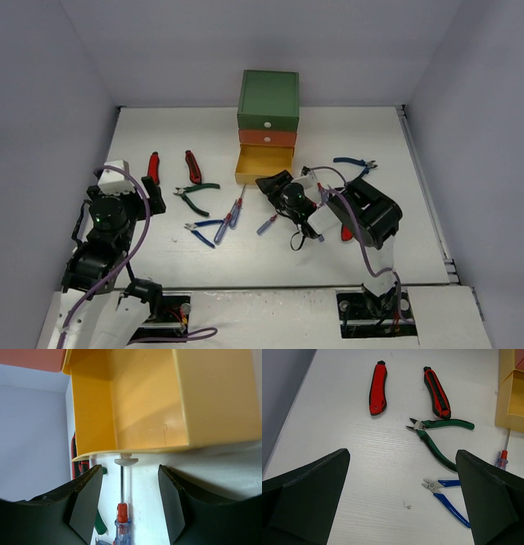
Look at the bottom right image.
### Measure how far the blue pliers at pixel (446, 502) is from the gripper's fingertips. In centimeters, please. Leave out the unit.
26.3

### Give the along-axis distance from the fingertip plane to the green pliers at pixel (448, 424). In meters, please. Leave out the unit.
0.204

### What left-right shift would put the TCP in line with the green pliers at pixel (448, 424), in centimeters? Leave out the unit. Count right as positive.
9.2

